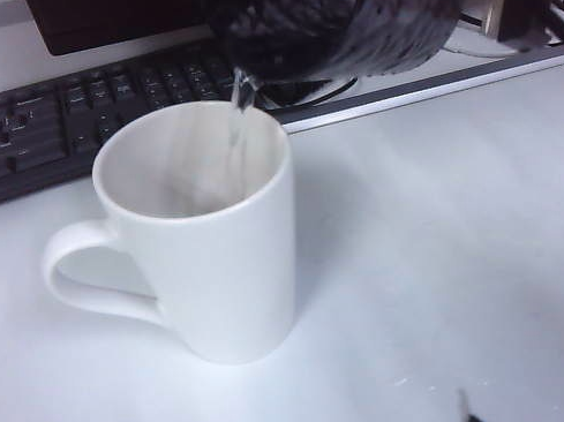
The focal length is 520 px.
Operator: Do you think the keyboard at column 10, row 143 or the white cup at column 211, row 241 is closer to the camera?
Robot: The white cup.
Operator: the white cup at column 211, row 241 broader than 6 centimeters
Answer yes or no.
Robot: Yes.
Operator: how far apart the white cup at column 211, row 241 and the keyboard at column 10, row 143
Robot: 28.2 centimeters.
